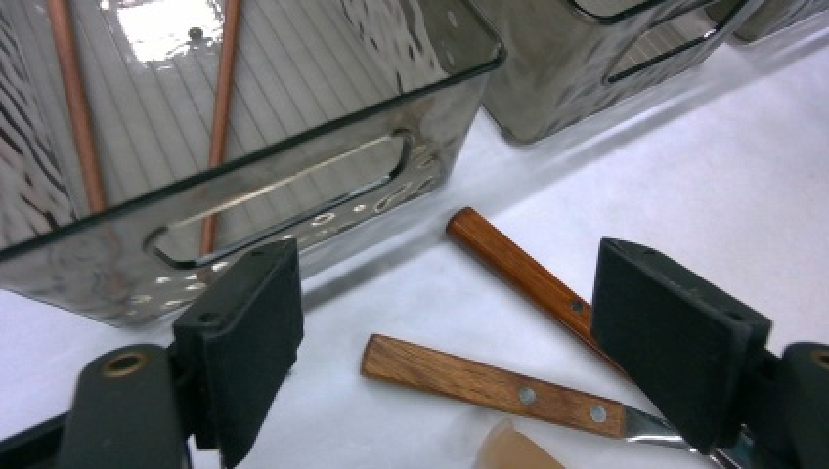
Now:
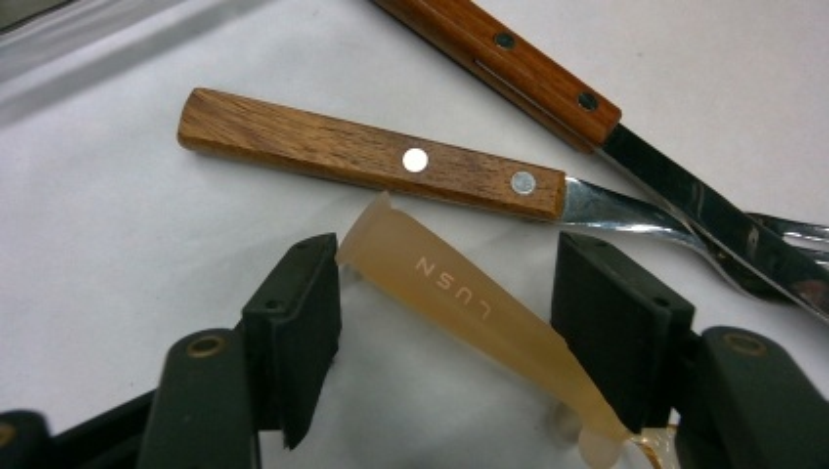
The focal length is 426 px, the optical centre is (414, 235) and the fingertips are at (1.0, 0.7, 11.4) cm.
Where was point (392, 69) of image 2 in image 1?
[496, 313]
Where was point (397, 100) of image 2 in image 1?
[501, 337]
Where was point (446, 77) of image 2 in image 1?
[533, 319]
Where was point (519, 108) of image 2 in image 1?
[584, 346]
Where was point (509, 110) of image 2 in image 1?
[576, 345]
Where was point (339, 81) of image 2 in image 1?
[461, 321]
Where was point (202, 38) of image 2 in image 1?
[364, 285]
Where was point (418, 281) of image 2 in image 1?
out of view
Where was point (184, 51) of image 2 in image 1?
[352, 296]
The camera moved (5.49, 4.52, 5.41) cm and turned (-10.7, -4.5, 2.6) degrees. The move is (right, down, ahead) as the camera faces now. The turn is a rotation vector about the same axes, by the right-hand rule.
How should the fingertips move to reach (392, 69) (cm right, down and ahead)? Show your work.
Match in image 1: (496, 313)
Lens distortion: small
Without the rotation = (496, 313) rotated by (10.7, 4.5, -2.6) degrees = (531, 229)
Shift in y = 229 - 69 = 160 px
Pixels from centre = 229 - 235 = -6 px
Depth = (focal length × move down - pixels from centre × move ahead) / shift = (426 × 4.52 - (-6) × 5.41) / 160 = (1925.52 - (-32.46)) / 160 = 1957.98 / 160 = 12.2 cm
Right of the camera = (x - centre x) × depth / focal length = (392 - 414) × 12.2 / 426 = -0.6 cm
Down from the camera = (y - centre y) × depth / focal length = (69 - 235) × 12.2 / 426 = -4.8 cm
Offset = (right, down, depth) - fingertips = (-0.6, -4.8, 12.2) - (1.0, 0.7, 11.4) = (-1.6, -5.5, 0.8) cm
Would closing now pinch that exact spot? no
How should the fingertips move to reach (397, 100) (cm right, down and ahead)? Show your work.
Match in image 1: (501, 337)
Lens distortion: small
Without the rotation = (501, 337) rotated by (10.7, 4.5, -2.6) degrees = (537, 252)
Shift in y = 252 - 100 = 152 px
Pixels from centre = 252 - 235 = 17 px
Depth = (focal length × move down - pixels from centre × move ahead) / shift = (426 × 4.52 - 17 × 5.41) / 152 = (1925.52 - 91.97) / 152 = 1833.55 / 152 = 12.1 cm
Right of the camera = (x - centre x) × depth / focal length = (397 - 414) × 12.1 / 426 = -0.5 cm
Down from the camera = (y - centre y) × depth / focal length = (100 - 235) × 12.1 / 426 = -3.8 cm
Offset = (right, down, depth) - fingertips = (-0.5, -3.8, 12.1) - (1.0, 0.7, 11.4) = (-1.5, -4.5, 0.7) cm
Would closing now pinch that exact spot? no
